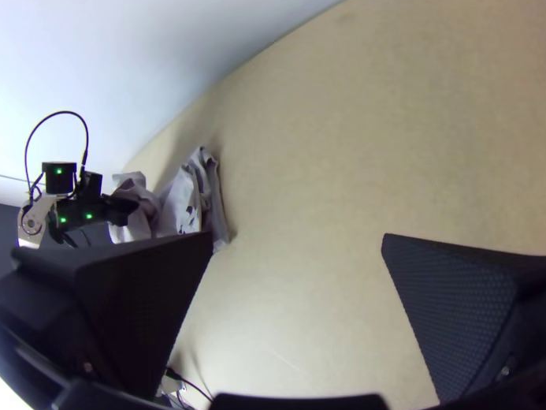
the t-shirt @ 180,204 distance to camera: 52.4 cm
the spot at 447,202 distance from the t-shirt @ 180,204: 46.2 cm
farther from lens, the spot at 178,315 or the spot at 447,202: the spot at 447,202
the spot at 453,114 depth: 24.0 cm
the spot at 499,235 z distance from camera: 20.5 cm
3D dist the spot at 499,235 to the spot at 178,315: 28.8 cm
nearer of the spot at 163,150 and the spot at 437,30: the spot at 437,30
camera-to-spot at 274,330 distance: 38.8 cm
